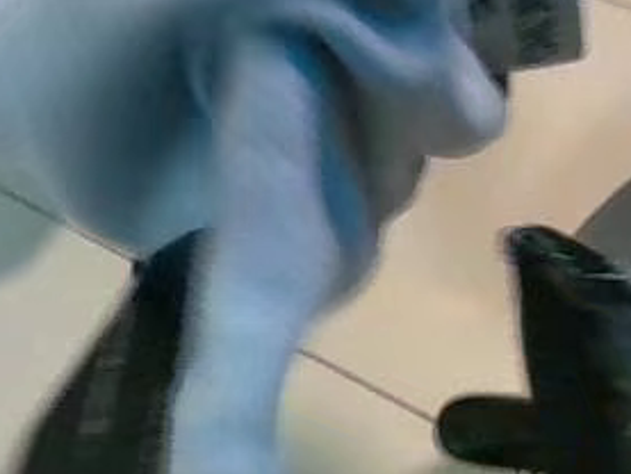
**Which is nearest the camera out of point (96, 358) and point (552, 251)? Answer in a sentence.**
Out of point (96, 358) and point (552, 251), closest to the camera is point (96, 358).

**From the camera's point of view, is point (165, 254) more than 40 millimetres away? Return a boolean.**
true

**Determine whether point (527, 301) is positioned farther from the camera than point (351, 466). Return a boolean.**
false

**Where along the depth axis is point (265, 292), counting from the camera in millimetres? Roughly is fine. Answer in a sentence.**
The distance from the camera to point (265, 292) is 86 millimetres.

